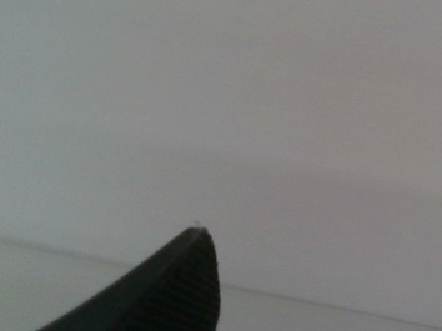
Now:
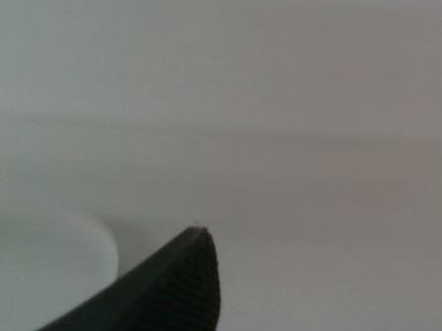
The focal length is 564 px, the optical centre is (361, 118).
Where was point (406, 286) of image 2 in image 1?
out of view
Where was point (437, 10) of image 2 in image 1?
[422, 211]
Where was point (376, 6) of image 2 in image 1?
[364, 200]
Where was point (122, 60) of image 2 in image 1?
[109, 215]
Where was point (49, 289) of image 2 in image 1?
out of view
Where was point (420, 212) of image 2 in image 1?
out of view
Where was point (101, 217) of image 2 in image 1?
out of view
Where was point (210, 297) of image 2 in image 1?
on the gripper
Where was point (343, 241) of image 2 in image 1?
out of view
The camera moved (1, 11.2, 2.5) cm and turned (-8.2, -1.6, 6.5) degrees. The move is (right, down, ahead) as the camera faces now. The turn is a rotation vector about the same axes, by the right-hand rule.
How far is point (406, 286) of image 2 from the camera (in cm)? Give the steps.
Match in image 1: out of view, so can't triangulate
Depth ≈ 45.9 cm
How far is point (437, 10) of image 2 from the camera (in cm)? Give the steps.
Match in image 1: (422, 211)
Lens distortion: small
Without the rotation = (422, 211) rotated by (8.2, 1.6, -6.5) degrees = (443, 122)
Shift in y = 122 - 10 = 112 px
Pixels from centre = 122 - 118 = 4 px
Depth = (focal length × move down - pixels from centre × move ahead) / shift = (564 × 11.2 - 4 × 2.5) / 112 = (6316.8 - 10) / 112 = 6306.8 / 112 = 56.3 cm
